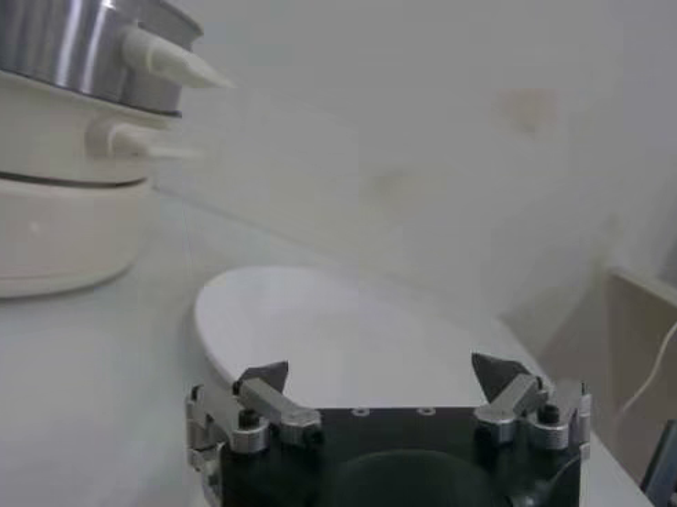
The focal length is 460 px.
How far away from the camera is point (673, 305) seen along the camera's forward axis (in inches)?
22.36

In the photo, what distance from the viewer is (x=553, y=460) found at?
0.137 m

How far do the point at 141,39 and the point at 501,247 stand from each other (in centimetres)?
60.8

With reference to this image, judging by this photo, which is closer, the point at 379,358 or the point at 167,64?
the point at 167,64

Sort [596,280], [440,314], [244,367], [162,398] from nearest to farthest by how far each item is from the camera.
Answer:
[162,398], [244,367], [440,314], [596,280]

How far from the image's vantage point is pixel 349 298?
52.0 cm

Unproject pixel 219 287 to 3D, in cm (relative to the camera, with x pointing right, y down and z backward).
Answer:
(-10.5, 3.0, -40.9)

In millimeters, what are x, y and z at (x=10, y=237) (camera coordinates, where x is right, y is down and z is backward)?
(-206, -10, -294)

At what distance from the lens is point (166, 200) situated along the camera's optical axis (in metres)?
0.694

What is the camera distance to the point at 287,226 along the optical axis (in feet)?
2.400

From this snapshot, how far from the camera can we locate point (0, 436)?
0.220 meters

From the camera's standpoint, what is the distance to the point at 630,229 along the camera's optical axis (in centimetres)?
73.2

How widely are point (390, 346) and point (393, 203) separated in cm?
31.6

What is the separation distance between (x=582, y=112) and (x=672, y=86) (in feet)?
0.473

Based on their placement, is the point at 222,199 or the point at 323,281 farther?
the point at 222,199

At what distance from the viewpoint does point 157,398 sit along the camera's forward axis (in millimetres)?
280

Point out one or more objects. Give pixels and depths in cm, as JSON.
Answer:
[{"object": "plate", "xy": [330, 331], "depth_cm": 44.7}]

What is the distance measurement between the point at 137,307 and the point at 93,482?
0.181 meters
